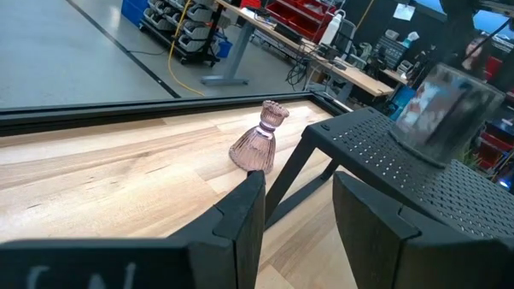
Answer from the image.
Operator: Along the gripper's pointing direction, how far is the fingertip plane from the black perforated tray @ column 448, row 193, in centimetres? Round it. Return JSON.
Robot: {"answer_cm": 12}
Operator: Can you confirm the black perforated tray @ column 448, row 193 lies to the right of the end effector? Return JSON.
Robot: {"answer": true}
